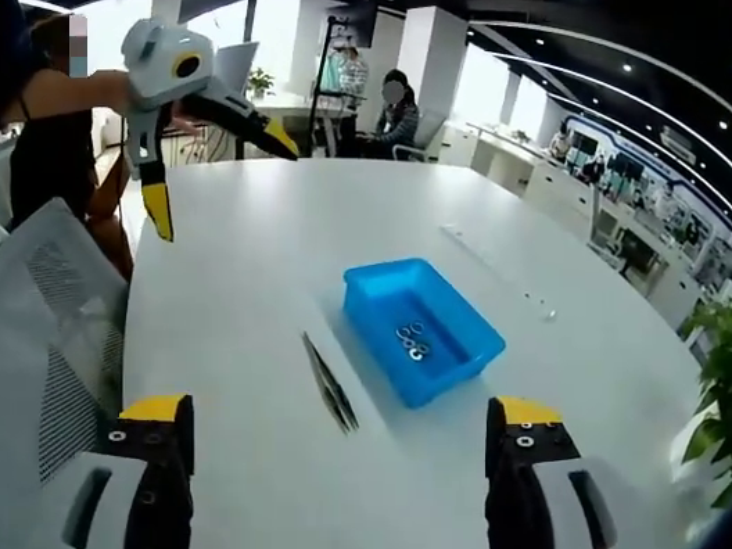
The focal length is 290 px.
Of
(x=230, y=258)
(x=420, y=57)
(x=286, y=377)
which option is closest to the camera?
(x=286, y=377)

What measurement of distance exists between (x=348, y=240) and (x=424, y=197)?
340 millimetres

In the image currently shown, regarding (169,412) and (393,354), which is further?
(393,354)

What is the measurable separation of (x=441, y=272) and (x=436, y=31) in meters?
4.219

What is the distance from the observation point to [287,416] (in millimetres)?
232

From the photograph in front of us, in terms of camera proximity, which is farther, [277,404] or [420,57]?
[420,57]

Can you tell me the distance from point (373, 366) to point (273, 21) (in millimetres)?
4237

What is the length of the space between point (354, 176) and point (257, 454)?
0.695m

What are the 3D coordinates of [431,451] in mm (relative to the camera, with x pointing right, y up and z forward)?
(63, -162, 230)

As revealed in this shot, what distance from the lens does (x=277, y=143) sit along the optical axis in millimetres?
263

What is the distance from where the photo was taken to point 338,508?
175 mm

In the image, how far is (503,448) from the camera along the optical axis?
73mm

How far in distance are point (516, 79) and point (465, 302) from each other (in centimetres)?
614.9

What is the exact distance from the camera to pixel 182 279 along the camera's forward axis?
331 millimetres

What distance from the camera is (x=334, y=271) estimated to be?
413 millimetres

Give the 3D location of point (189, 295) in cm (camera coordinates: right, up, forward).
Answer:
(-21.6, -2.8, 31.3)

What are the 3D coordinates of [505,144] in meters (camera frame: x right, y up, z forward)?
(1.663, 1.497, 2.926)

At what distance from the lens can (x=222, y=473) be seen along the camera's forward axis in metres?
0.173

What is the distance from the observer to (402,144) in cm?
212.5

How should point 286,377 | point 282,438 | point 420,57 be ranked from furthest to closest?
1. point 420,57
2. point 286,377
3. point 282,438

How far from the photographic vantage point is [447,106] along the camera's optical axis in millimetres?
3790

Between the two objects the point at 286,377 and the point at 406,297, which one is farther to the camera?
the point at 406,297

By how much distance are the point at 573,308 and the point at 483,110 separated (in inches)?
204.30
